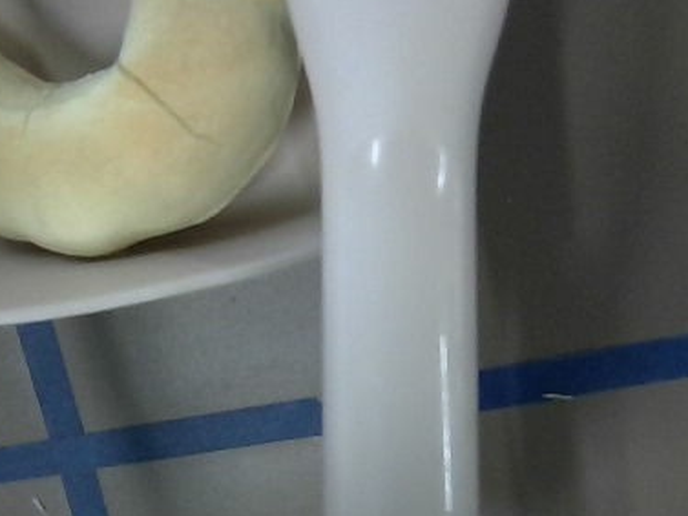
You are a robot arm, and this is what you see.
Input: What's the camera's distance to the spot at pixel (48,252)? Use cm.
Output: 18.8 cm
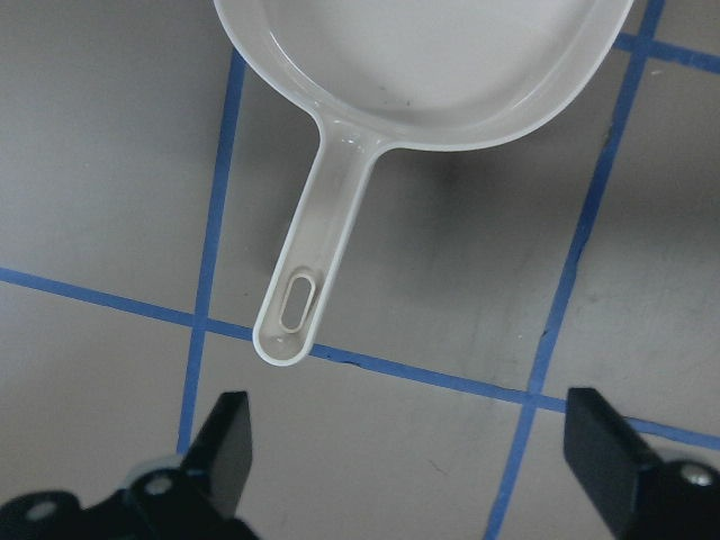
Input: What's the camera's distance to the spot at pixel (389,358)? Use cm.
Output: 36.7 cm
